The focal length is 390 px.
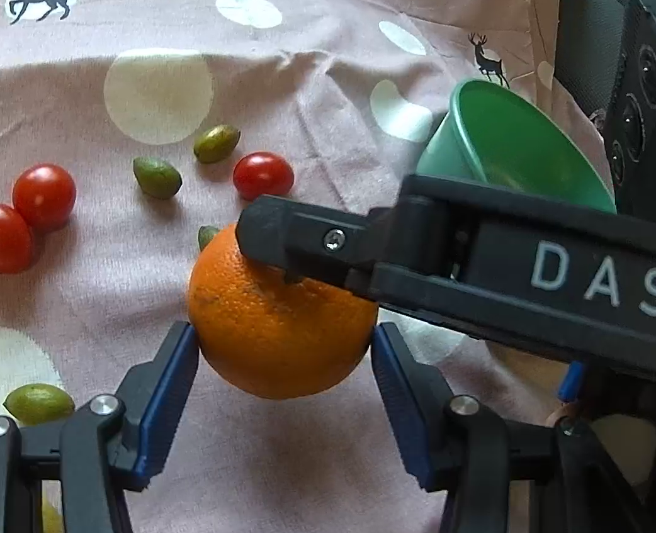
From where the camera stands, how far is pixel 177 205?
0.592 feet

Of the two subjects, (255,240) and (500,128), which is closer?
(255,240)

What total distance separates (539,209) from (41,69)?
23.0cm

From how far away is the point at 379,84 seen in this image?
0.921ft

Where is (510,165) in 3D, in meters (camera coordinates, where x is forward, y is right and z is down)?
(0.295, 0.157, -0.082)

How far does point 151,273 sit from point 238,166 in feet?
0.230

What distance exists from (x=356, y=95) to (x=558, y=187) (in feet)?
0.637

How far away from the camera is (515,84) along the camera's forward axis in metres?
0.508

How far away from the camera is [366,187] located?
0.674ft

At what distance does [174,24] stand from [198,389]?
10.55 inches

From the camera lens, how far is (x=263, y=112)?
0.727 feet

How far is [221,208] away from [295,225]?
0.114 metres

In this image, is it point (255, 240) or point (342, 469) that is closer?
point (255, 240)

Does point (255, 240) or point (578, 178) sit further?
point (578, 178)

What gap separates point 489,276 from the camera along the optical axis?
1.75 inches

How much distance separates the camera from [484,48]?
1.607 ft

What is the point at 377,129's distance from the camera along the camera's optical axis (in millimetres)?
265

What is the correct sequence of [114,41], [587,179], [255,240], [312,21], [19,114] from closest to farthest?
[255,240] < [19,114] < [114,41] < [587,179] < [312,21]

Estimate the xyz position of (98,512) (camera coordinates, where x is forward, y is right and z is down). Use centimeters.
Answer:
(4.6, -3.6, 4.3)

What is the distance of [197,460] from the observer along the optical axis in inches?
5.18

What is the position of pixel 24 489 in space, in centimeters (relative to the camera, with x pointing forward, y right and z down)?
(5.2, -6.1, 4.9)

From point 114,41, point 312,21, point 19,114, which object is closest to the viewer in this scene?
point 19,114
